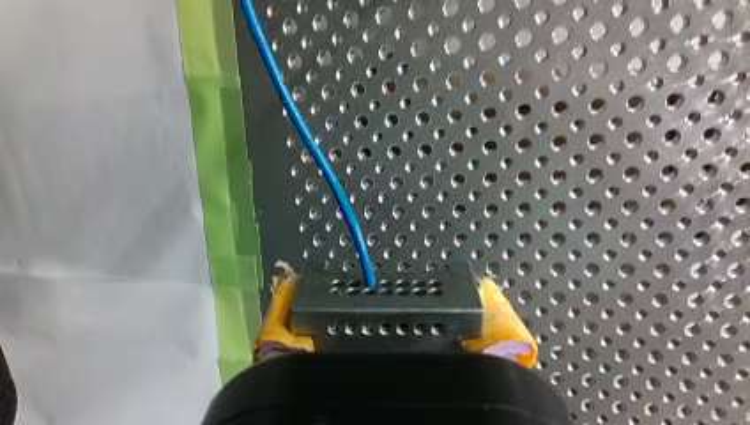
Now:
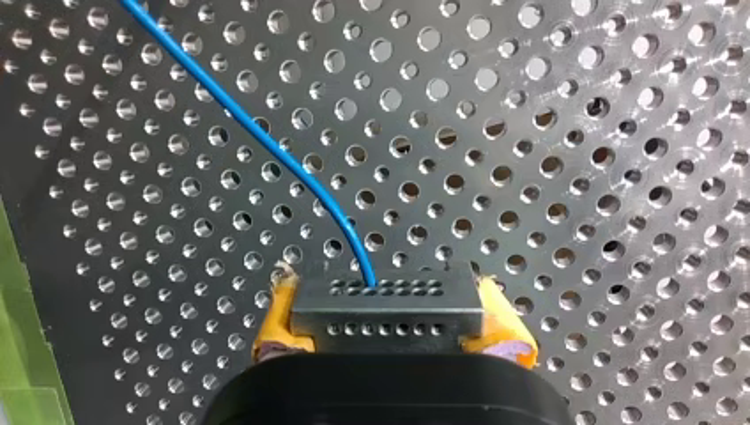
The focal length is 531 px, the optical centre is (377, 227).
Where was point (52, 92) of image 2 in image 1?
[299, 37]
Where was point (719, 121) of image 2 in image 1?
out of view
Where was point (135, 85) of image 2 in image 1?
[364, 40]
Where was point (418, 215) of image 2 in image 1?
[561, 162]
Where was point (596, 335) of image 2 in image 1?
[679, 267]
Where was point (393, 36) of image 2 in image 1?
[571, 26]
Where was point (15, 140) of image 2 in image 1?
[262, 69]
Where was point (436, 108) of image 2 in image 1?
[592, 84]
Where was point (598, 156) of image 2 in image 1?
[708, 135]
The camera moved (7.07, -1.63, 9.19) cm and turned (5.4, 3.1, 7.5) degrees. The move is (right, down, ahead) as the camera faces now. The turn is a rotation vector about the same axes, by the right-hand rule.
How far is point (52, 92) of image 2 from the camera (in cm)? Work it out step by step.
Same point in image 1: (299, 37)
Lens distortion: small
Without the rotation = (299, 37) rotated by (-5.4, -3.1, -7.5) degrees = (251, 103)
Disparity in x = 251 - 52 = 199 px
Pixels from centre = 251 - 377 = -126 px
Depth = (focal length × move right - pixels from centre × move ahead) / disparity = (531 × 7.07 - (-126) × 9.19) / 199 = (3754.17 - (-1157.94)) / 199 = 4912.11 / 199 = 24.7 cm
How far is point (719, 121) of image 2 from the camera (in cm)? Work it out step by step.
Same point in image 1: out of view, so can't triangulate
Depth ≈ 20.8 cm
